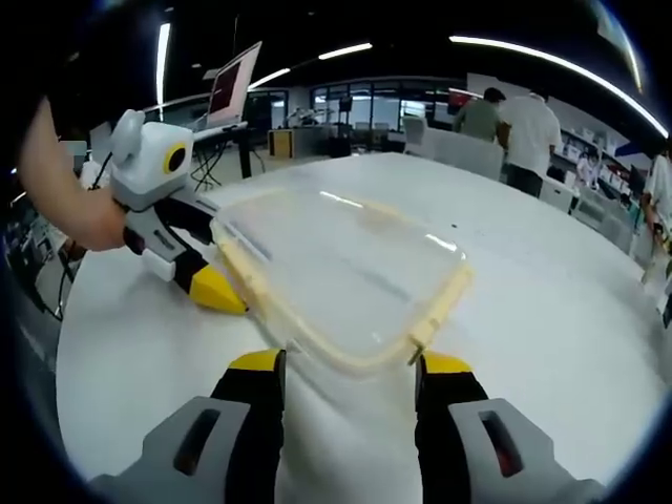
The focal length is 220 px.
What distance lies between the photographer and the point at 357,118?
4.76 metres

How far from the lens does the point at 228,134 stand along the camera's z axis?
454 millimetres

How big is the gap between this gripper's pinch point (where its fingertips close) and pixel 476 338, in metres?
0.10

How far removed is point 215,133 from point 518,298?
647 millimetres

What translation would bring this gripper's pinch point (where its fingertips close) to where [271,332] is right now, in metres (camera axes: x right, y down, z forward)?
(-0.064, 0.000, 0.021)

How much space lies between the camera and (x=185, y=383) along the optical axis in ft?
0.35

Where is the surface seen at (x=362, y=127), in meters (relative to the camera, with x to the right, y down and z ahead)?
(0.420, -2.976, 4.546)

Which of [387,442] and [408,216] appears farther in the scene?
[408,216]

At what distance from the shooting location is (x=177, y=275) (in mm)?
135

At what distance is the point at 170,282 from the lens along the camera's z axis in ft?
0.62

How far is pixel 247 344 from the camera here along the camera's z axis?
0.468ft

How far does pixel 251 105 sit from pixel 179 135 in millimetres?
5973

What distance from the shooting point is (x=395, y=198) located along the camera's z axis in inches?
15.50

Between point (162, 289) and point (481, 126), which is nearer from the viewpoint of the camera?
point (162, 289)

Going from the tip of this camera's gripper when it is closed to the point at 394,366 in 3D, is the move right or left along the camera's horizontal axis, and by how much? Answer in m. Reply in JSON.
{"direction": "right", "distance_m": 0.022}

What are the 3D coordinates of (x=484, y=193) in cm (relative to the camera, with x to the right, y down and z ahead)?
(37.3, -16.6, 49.4)

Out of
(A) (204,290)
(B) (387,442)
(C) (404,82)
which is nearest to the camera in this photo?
(B) (387,442)

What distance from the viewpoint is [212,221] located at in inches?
7.23

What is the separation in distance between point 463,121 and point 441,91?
3.26 meters

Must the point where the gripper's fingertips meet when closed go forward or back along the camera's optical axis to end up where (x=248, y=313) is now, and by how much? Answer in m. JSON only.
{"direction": "forward", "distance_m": 0.039}

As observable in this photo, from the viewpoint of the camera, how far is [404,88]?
4.00 metres

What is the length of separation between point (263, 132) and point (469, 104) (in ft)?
15.73

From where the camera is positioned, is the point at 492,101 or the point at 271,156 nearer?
the point at 492,101

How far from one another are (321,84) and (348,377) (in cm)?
660.8

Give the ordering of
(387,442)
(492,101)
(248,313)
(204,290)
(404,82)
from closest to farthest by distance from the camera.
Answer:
(387,442), (204,290), (248,313), (492,101), (404,82)

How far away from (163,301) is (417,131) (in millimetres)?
2116

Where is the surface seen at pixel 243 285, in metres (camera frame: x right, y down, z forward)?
(-0.068, 0.020, 0.138)
